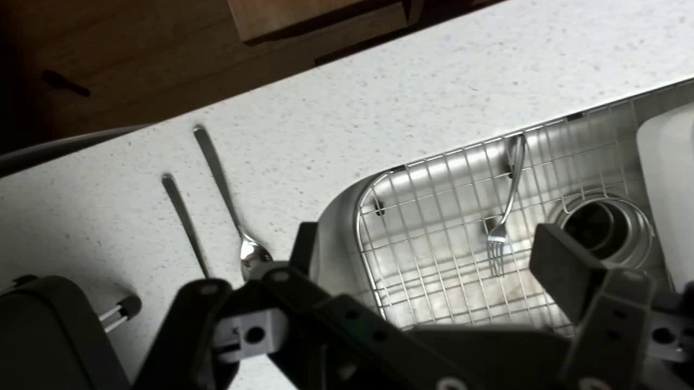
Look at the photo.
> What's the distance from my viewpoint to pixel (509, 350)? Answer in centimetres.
9.0 cm
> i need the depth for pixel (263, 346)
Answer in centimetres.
11.6 cm
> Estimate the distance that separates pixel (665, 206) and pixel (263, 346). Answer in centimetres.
53.1 cm
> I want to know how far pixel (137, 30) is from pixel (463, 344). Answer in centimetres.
147.1 cm
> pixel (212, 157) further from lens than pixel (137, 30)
no
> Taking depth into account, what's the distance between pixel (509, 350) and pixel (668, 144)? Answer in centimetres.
46.9 cm
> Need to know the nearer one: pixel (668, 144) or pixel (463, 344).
pixel (463, 344)
